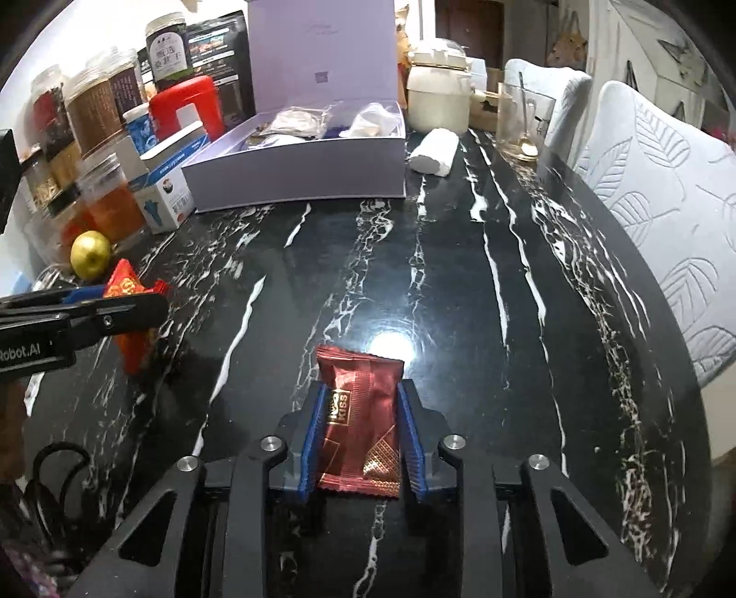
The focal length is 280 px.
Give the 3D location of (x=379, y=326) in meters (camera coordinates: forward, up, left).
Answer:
(0.153, -0.007, -0.009)

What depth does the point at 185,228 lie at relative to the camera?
24.0cm

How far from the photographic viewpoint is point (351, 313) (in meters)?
0.160

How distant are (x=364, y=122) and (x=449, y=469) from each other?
328mm

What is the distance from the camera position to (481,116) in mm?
381

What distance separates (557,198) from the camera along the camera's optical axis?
0.814 feet

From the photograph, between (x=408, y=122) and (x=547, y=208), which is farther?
(x=408, y=122)

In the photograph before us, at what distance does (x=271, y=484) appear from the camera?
0.064m

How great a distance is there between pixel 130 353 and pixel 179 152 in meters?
0.230

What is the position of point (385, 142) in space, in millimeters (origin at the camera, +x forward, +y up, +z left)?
(198, 139, -18)

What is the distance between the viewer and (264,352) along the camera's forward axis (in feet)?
0.481

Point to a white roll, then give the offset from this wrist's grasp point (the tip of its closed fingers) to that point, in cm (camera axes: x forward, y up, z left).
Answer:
(435,150), offset (14.1, 21.9, -8.0)

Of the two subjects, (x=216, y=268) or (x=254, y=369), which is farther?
(x=216, y=268)

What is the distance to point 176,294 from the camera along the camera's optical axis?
0.181m

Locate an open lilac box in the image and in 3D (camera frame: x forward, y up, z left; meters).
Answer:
(299, 169), at (0.222, 0.126, 0.055)

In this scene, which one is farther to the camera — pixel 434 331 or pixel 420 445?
pixel 434 331

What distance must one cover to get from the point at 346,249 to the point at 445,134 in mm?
258

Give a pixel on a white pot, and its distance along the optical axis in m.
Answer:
[439,99], 0.300 m

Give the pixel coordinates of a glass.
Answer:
[522,120]

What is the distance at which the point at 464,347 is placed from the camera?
5.59 inches

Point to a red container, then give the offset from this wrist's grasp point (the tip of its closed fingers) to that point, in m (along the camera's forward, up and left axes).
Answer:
(183,107), offset (0.094, 0.287, 0.218)

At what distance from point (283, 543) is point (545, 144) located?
0.701 metres
